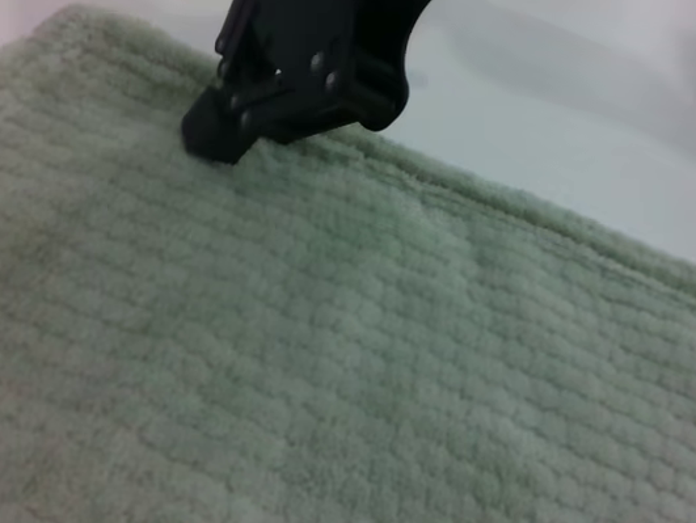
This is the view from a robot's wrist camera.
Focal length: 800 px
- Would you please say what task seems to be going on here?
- The gripper seems to be grasping or handling the fabric by its edge, perhaps to move or fold it.
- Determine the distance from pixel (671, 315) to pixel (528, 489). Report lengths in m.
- 0.090 meters
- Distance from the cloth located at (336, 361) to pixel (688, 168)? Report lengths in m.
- 0.196 meters
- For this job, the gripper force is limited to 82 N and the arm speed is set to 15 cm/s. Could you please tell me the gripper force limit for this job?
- The gripper force limit is 82 N.
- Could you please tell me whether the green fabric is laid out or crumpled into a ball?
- It is laid out mostly flat, with some gentle ripples.
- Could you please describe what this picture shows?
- A black gripper is at the edge of a soft, pale green textured cloth lying on a smooth whitish surface.
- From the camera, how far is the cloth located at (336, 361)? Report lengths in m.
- 0.227 meters
